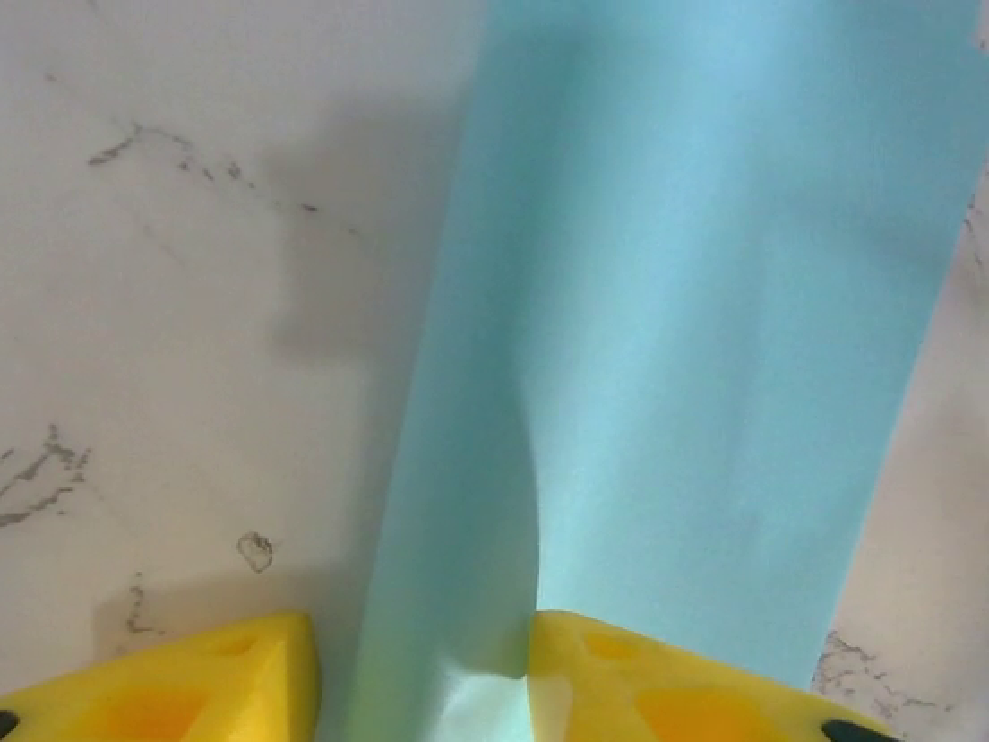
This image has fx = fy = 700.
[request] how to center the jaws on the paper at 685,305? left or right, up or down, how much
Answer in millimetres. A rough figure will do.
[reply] 38mm to the right and 38mm up to line up with the paper at 685,305.
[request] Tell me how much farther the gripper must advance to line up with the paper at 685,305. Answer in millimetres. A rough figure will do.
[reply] I'd say 30mm.
